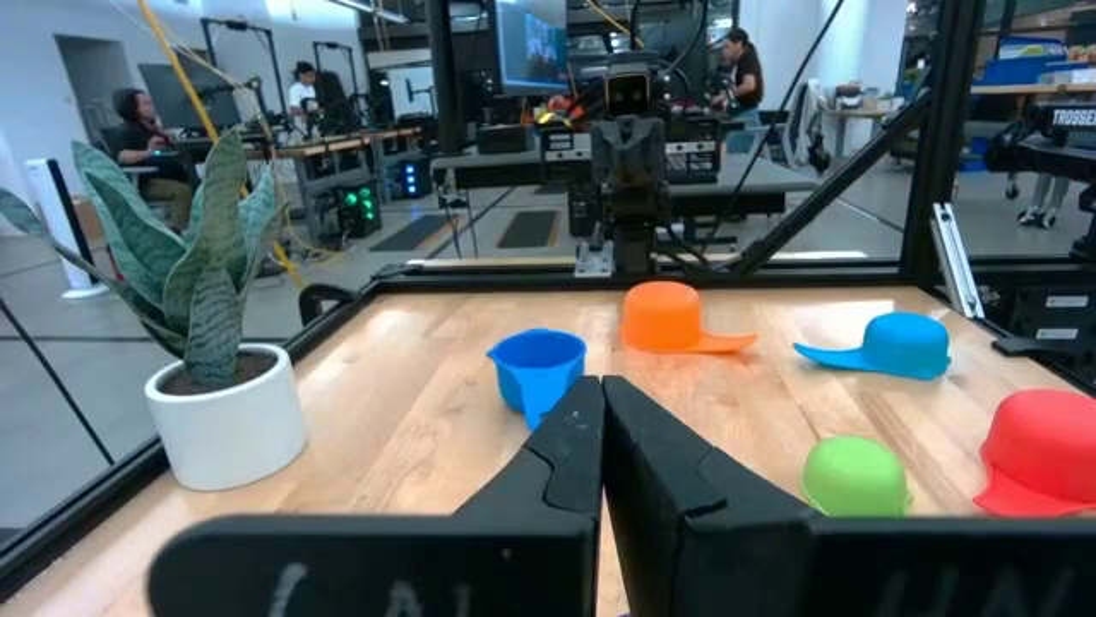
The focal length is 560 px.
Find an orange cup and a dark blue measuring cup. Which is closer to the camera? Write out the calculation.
Orange cup: pixel (660, 328), depth ≈ 56.6 cm
Dark blue measuring cup: pixel (526, 379), depth ≈ 43.7 cm
Compare the depths: 43.7 < 56.6
Closer to the camera: dark blue measuring cup
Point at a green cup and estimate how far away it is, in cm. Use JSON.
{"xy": [853, 473], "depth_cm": 34.0}
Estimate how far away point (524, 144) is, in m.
1.209
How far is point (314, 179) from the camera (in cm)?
468.2
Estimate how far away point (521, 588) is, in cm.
3.6
